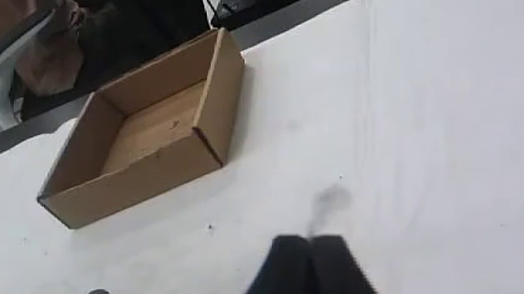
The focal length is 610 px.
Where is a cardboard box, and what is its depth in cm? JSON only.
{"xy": [152, 131], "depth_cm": 56.6}
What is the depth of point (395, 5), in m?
0.51
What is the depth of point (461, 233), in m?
0.30
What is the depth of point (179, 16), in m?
1.73
